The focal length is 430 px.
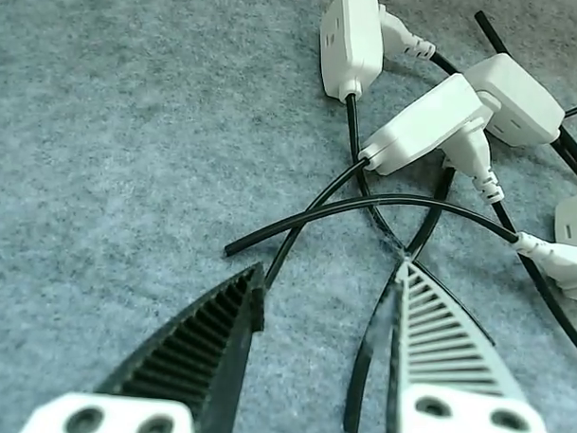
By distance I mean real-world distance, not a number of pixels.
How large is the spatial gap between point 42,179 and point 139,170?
0.127ft

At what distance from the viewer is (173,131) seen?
0.209 metres

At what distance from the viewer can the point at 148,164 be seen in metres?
0.196

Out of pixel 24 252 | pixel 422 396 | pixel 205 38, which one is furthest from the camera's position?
pixel 205 38

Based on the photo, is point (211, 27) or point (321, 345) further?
point (211, 27)

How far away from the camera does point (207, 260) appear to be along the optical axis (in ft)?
0.591

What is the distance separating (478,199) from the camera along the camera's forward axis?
9.11 inches

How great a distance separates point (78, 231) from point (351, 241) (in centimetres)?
11.8

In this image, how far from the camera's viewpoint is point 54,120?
196 mm

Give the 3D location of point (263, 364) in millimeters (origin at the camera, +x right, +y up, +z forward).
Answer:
(-9, -57, 164)

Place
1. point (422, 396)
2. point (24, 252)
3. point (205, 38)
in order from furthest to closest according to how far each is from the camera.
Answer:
1. point (205, 38)
2. point (24, 252)
3. point (422, 396)

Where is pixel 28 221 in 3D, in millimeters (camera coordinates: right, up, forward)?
(-103, -2, 171)

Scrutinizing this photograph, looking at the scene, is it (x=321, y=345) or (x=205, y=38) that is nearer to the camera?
(x=321, y=345)

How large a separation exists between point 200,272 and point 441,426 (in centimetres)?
11.8

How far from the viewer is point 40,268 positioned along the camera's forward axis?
163mm

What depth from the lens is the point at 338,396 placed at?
164 mm

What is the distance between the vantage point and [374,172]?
0.224 m

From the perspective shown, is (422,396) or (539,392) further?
(539,392)

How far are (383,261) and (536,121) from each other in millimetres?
111

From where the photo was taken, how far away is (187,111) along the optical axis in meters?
0.217

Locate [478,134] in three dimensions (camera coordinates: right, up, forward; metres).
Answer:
(0.090, 0.039, 0.202)

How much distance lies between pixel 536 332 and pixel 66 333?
0.199m

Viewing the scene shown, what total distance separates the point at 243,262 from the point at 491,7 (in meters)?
0.298
